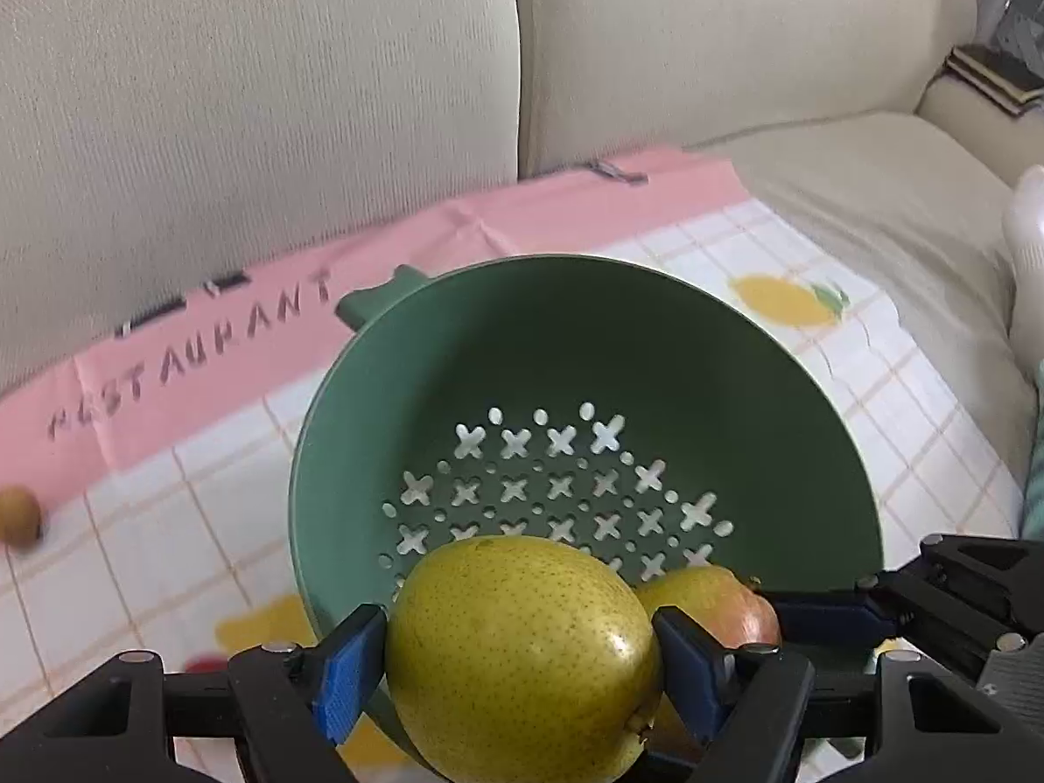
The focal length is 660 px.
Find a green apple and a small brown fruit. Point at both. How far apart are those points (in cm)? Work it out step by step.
Green apple: at (523, 667), depth ≈ 11.5 cm
Small brown fruit: at (13, 513), depth ≈ 21.7 cm
Gap across the image ≈ 22.0 cm
Depth gap = 21.7 − 11.5 = 10.2 cm
Total distance = √(gap across the image² + depth gap²) = √(22.0² + 10.2²) = 24.2 cm
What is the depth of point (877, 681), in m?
0.085
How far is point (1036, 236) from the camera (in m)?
0.458
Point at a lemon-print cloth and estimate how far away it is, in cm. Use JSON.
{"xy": [169, 556], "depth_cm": 23.8}
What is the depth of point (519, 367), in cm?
22.7
